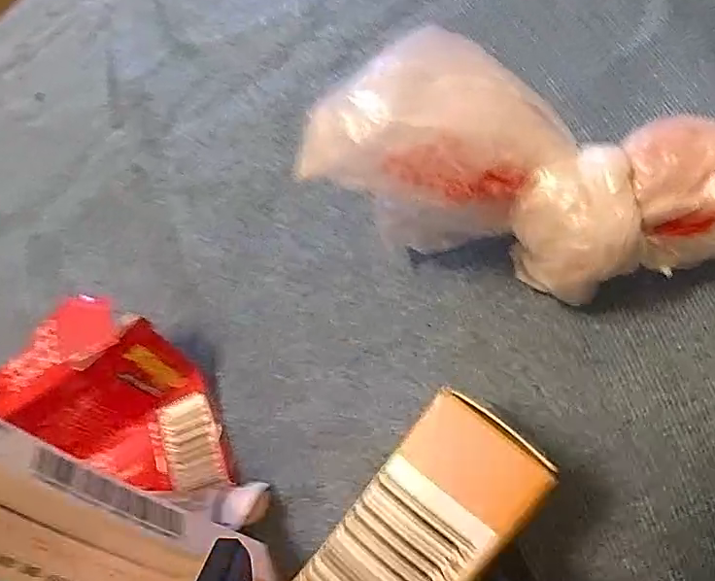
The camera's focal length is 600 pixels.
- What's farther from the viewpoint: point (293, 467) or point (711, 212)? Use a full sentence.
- Of point (293, 467) and point (711, 212), the one sitting further away is point (293, 467).
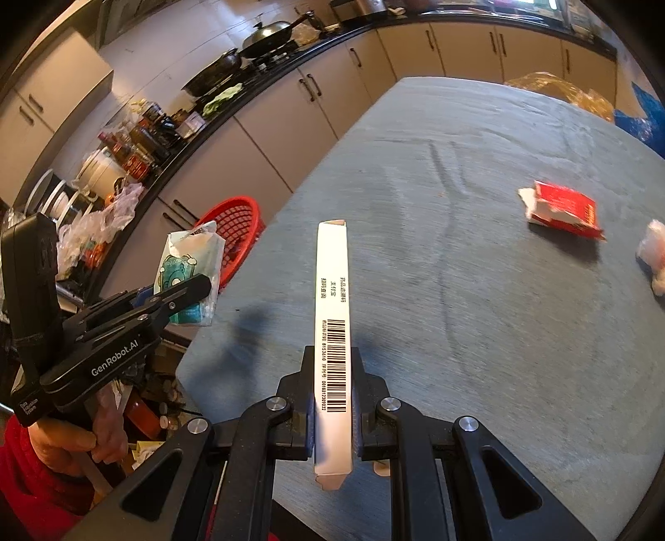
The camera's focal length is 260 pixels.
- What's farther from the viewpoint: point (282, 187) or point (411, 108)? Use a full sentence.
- Of point (282, 187) and point (411, 108), the one sitting further away is point (282, 187).
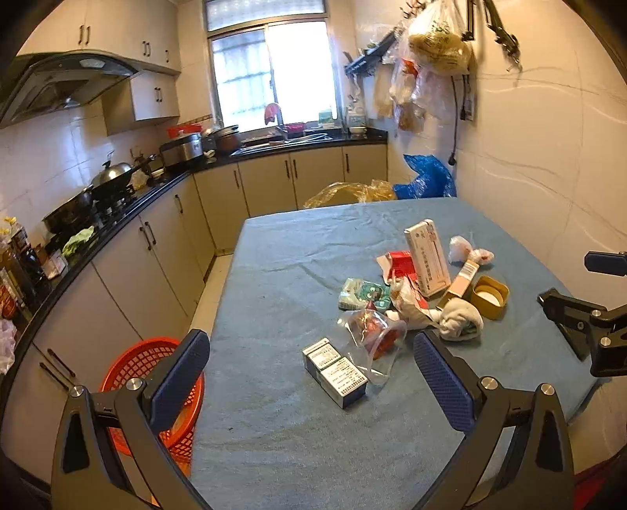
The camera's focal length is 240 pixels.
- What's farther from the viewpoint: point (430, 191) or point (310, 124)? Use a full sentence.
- Of point (430, 191) and point (310, 124), the one sitting further away is point (310, 124).
